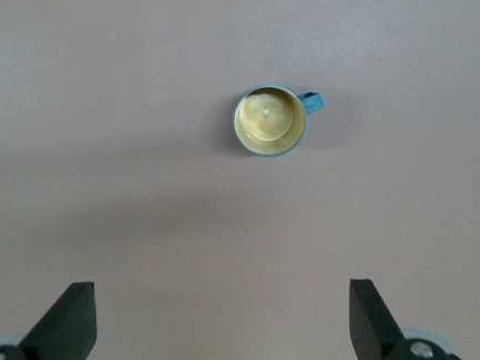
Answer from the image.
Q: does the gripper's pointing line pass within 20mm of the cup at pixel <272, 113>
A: Nope
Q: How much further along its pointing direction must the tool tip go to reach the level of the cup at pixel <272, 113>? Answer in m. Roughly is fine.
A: Approximately 0.42m
